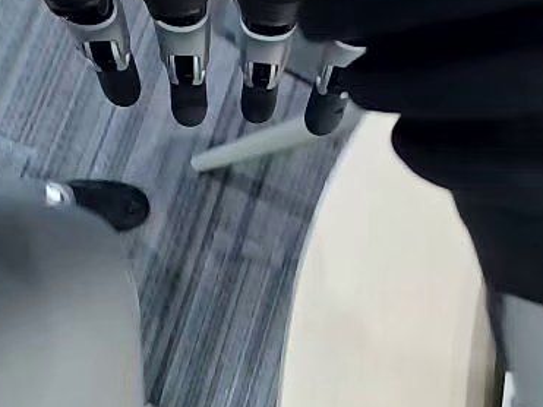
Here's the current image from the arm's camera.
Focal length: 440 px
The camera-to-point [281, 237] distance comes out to 0.709 metres.
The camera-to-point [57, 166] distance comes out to 0.571 metres.
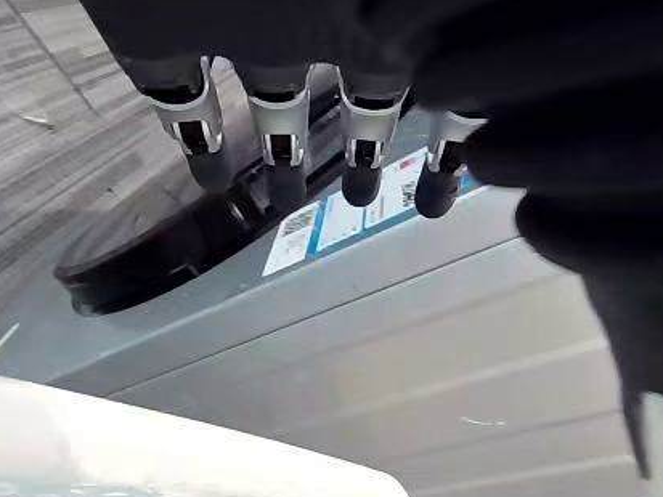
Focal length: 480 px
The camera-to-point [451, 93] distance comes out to 0.067 metres.
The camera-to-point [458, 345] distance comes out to 0.273 metres.
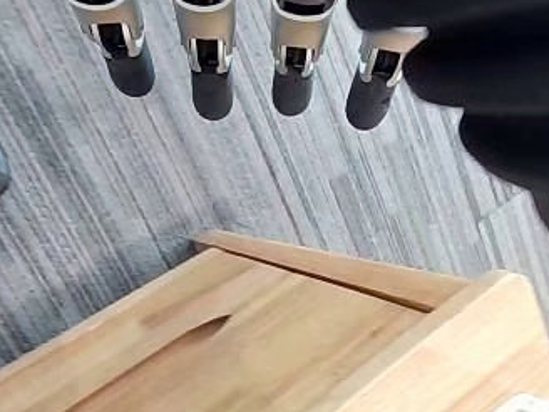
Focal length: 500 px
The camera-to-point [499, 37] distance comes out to 0.053 metres.
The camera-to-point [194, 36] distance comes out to 0.152 metres.
